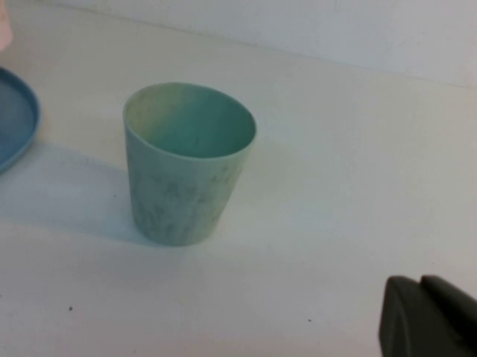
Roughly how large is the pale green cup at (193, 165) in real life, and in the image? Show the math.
Actual span ≈ 10.6 cm
Endpoints: (186, 83), (200, 241)
Span in pixels = sqrt((200 - 186)^2 + (241 - 83)^2) = 159 px
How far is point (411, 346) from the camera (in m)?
0.087
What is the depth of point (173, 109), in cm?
29.5
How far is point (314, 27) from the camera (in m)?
0.566
